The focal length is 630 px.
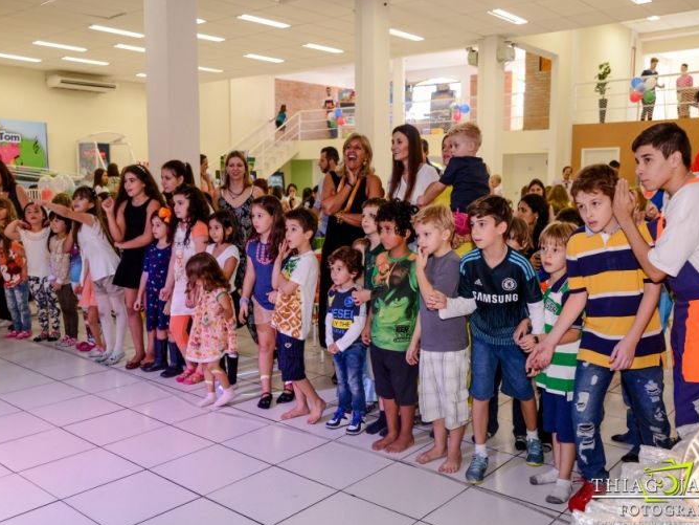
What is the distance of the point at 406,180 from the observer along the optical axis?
13.0 ft

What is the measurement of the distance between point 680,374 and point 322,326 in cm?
271

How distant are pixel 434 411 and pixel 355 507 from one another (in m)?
0.60

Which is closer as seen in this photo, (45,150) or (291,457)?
(291,457)

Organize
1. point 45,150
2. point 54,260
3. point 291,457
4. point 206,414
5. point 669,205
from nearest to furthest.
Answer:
1. point 669,205
2. point 291,457
3. point 206,414
4. point 54,260
5. point 45,150

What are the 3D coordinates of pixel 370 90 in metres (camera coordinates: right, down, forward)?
(0.30, -2.42, 8.87)

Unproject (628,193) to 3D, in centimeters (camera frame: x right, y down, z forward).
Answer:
(99, -25, 222)

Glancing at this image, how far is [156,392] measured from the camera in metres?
4.20

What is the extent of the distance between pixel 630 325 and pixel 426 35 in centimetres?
982

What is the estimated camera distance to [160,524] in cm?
250

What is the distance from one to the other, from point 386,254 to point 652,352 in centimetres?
135

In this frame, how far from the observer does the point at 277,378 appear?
4.53 m

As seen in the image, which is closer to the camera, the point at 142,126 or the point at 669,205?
the point at 669,205

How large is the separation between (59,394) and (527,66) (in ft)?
43.9

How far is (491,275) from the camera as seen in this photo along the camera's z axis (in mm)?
2790

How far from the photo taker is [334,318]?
3.46m

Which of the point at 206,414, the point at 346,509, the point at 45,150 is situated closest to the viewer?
the point at 346,509

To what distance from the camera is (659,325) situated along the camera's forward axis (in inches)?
99.7

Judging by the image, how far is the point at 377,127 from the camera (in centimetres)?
897

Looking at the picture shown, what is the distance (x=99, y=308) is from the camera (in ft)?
16.3

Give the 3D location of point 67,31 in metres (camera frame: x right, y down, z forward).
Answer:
(-4.86, -3.96, 10.90)

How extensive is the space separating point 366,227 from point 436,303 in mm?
699

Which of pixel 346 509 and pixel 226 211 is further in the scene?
pixel 226 211
